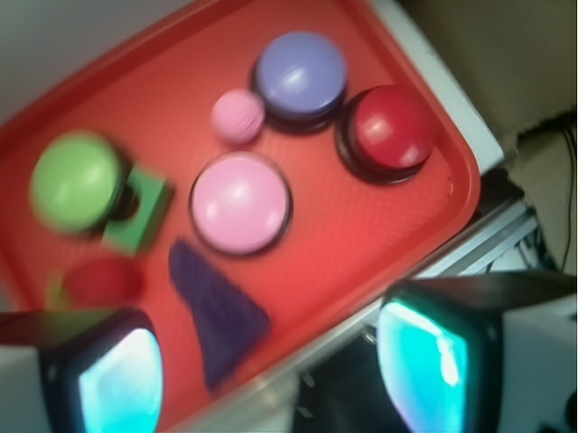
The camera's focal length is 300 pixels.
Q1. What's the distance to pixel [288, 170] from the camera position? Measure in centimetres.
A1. 25.9

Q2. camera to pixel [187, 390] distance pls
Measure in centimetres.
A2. 24.5

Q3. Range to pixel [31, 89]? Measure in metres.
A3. 0.247

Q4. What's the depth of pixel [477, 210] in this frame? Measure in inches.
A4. 10.5

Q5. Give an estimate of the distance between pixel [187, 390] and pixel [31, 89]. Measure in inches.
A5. 11.8

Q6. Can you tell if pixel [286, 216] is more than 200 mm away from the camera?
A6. yes

